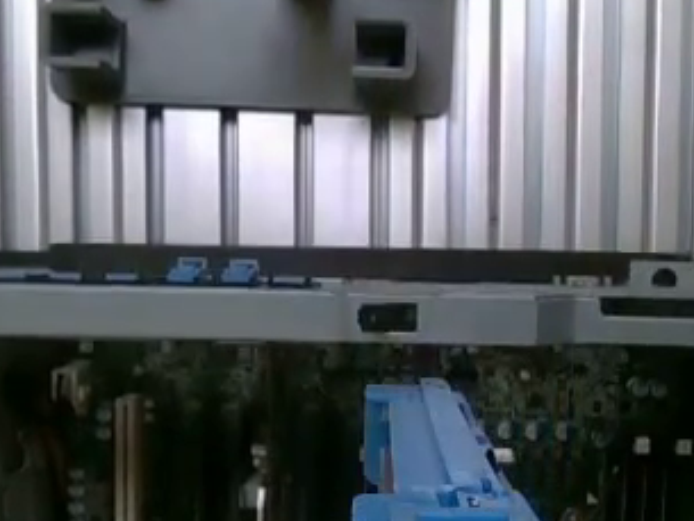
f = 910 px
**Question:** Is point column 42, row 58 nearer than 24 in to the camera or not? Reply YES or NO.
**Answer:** YES

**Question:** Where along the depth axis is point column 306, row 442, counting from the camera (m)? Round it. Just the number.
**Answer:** 0.45

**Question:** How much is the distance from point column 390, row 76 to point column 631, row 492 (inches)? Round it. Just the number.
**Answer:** 9

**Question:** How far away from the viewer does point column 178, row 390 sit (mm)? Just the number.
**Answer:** 458

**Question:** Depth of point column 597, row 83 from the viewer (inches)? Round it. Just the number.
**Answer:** 18

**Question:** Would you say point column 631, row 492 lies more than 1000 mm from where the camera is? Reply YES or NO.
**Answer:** NO

